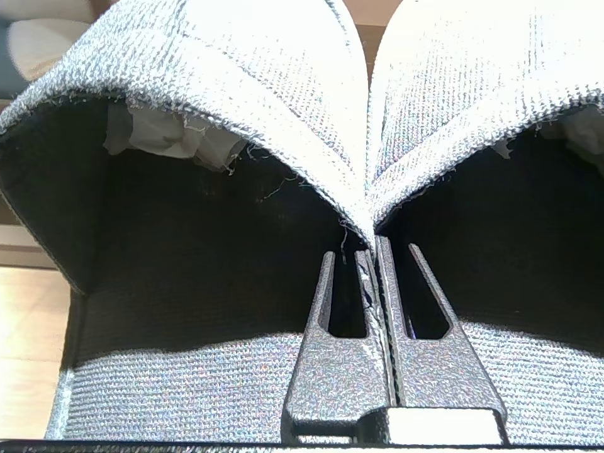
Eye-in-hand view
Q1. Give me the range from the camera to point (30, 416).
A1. approximately 0.770 m

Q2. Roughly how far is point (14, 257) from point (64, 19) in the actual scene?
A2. approximately 0.583 m

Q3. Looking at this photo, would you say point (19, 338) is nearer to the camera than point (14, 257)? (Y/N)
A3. Y

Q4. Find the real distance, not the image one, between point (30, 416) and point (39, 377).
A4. approximately 0.079 m

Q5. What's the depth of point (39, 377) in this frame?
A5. approximately 0.829 m

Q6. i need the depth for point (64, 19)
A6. approximately 0.815 m

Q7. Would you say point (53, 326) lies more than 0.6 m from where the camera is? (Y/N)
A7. Y

